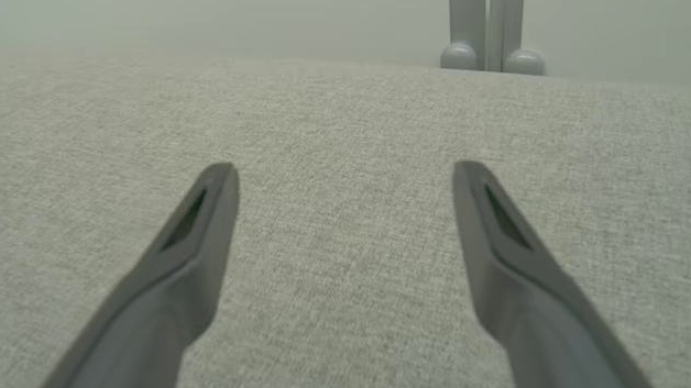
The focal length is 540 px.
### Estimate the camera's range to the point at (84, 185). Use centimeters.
22.5 cm

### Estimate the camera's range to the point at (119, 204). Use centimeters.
21.1 cm

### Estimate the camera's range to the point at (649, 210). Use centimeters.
17.9 cm

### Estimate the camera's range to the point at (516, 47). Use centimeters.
56.0 cm

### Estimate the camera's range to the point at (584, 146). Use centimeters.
21.2 cm

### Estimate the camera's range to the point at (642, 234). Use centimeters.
17.1 cm

